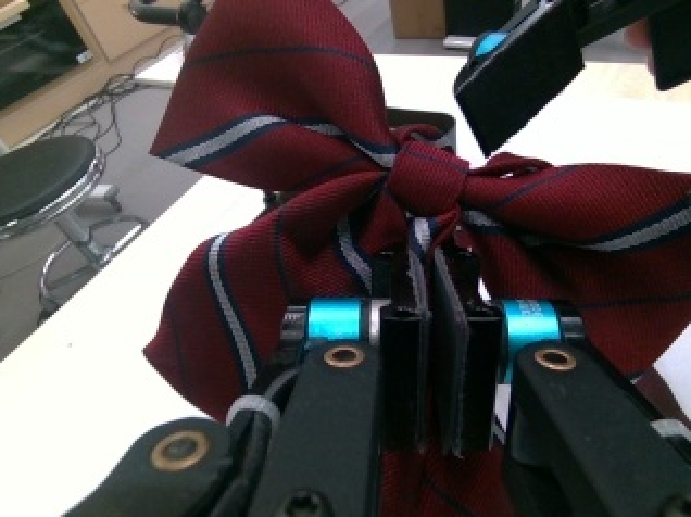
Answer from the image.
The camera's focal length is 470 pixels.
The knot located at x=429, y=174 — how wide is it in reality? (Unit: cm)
1.3 centimeters.
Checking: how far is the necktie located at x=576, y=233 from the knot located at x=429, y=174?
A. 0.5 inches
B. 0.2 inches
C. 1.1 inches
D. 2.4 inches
C
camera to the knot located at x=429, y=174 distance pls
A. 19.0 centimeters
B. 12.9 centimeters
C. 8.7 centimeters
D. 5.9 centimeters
C
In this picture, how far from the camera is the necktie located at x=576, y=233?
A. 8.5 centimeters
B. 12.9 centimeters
A
